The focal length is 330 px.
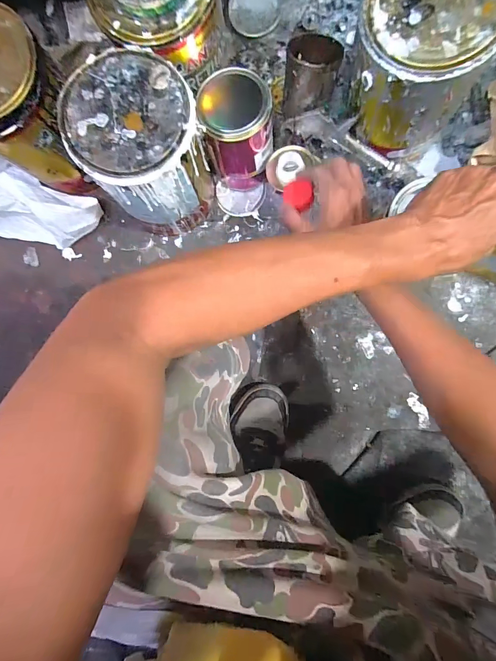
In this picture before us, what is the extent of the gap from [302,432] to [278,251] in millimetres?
444

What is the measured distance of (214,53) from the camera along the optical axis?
463 millimetres

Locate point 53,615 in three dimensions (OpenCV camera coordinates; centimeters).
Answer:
(-7.1, 10.4, 12.1)

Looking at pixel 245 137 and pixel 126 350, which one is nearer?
pixel 126 350

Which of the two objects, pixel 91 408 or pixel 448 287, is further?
pixel 448 287

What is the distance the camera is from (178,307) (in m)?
0.196

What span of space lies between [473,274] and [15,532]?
649 millimetres

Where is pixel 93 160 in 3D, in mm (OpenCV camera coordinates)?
(-184, -202, 393)

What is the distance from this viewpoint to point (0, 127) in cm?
41.2

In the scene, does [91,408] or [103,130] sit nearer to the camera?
[91,408]

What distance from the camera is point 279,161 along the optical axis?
509 mm

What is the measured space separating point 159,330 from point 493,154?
56.7 cm

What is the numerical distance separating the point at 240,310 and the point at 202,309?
0.084ft

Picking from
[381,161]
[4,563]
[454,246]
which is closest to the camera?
[4,563]

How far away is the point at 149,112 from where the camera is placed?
1.294ft

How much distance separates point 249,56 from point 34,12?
397 mm

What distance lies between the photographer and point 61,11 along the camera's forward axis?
62.0cm

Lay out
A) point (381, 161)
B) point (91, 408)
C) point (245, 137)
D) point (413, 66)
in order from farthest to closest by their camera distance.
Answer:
point (381, 161), point (245, 137), point (413, 66), point (91, 408)

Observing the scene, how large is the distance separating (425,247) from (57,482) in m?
0.278

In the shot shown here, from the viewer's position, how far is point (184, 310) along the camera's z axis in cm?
19.7

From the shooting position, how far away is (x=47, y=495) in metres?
0.136

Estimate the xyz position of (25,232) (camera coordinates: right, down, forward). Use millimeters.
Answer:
(-422, -185, 626)

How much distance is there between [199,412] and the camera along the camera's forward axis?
0.849ft
